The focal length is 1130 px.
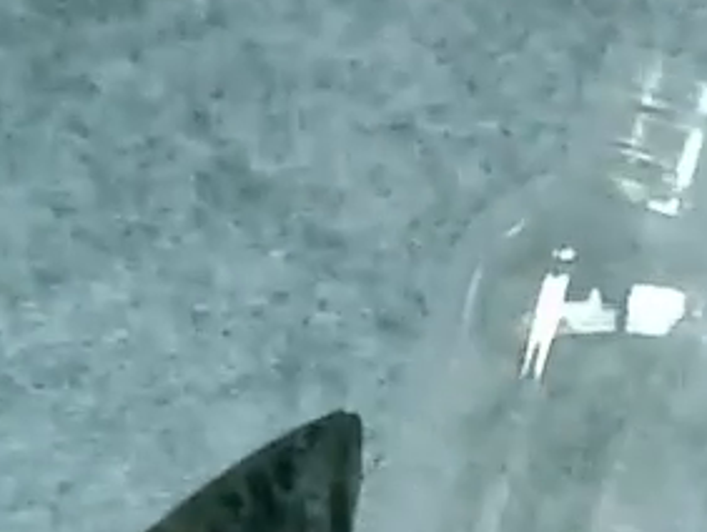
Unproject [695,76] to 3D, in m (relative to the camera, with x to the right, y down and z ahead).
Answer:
(0.043, -0.024, 0.140)

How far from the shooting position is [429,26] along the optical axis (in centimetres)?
14.0

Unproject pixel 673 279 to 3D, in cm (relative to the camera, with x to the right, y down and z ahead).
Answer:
(4.3, 0.2, 14.8)

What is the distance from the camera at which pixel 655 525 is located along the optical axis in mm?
158

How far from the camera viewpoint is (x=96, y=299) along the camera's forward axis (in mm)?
153

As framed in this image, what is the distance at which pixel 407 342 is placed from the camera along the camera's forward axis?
15.2 centimetres

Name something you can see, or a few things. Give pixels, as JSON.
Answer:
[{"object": "clear bottle", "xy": [605, 342]}]

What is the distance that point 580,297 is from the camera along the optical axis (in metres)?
0.149

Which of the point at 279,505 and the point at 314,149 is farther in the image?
the point at 314,149

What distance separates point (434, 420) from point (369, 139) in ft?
0.131

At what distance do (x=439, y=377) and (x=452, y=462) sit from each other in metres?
0.013

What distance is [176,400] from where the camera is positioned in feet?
0.512

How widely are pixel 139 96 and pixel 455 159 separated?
0.040 meters

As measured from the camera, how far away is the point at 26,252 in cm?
15.1

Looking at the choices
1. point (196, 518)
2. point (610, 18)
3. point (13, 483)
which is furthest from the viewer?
point (13, 483)

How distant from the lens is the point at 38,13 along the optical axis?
14.2 cm

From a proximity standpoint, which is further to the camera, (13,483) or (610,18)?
(13,483)

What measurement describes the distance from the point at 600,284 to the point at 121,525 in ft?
0.243
